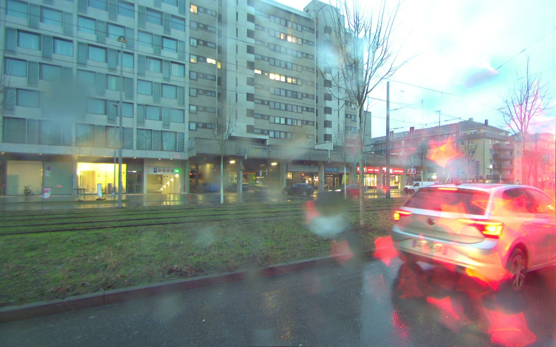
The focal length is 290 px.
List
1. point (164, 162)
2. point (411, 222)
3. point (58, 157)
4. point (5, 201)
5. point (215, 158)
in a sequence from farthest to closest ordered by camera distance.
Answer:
point (215, 158) > point (164, 162) > point (58, 157) > point (5, 201) > point (411, 222)

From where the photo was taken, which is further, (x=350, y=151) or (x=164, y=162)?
(x=350, y=151)

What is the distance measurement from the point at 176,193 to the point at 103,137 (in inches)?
413

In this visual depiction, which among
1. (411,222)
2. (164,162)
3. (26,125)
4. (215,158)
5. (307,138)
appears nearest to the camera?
(411,222)

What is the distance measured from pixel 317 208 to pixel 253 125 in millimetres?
43213

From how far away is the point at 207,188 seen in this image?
39.3 m

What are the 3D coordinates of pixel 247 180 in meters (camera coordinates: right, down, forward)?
(-4.73, 0.74, 40.93)

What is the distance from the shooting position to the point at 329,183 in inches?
2151

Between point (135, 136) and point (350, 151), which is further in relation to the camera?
point (350, 151)

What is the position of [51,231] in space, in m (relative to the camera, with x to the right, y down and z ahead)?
(-5.49, 1.29, 6.85)

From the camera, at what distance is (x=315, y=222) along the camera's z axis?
875 cm

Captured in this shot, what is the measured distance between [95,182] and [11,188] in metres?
9.09

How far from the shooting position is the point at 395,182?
216ft

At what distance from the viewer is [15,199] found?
23528 mm

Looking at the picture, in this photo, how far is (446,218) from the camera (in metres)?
3.96

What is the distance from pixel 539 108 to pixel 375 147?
92.2ft

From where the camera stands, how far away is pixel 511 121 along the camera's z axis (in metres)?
12.9

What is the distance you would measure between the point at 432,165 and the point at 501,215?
212ft

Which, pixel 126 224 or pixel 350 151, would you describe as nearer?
pixel 126 224

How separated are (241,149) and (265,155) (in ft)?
12.4

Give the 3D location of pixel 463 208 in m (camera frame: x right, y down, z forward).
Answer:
(2.45, 0.42, 3.82)

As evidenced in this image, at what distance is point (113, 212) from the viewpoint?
10590mm

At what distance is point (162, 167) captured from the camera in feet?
122
